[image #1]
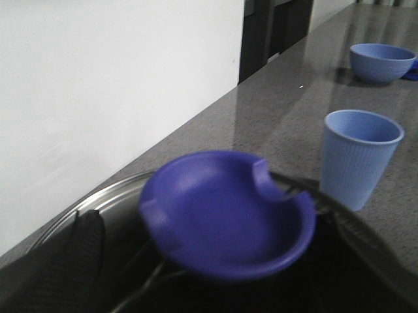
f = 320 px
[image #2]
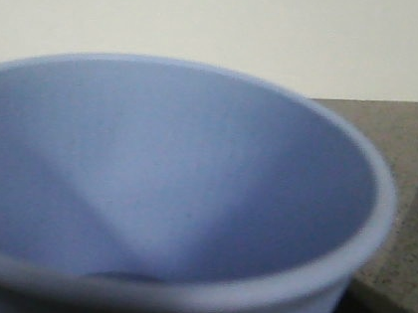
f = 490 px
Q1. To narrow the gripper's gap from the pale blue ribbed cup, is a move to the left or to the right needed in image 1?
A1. Right.

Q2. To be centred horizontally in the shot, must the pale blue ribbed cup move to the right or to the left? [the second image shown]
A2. Right.

